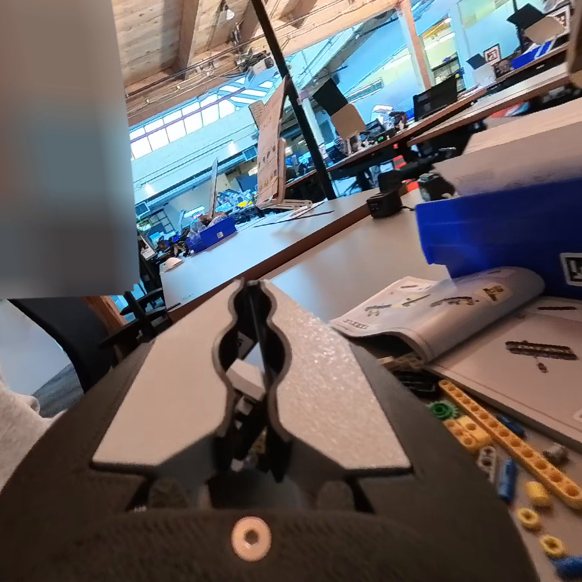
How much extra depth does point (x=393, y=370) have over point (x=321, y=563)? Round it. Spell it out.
Twenty-five centimetres
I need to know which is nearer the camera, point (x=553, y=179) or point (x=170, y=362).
Point (x=170, y=362)
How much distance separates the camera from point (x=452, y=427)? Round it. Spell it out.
Twenty-two centimetres
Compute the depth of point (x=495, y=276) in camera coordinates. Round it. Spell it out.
Thirty-one centimetres
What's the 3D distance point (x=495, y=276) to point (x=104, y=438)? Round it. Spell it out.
Thirty-three centimetres
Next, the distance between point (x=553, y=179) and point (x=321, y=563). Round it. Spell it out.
Thirty centimetres
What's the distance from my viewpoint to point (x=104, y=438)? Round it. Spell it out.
Six centimetres
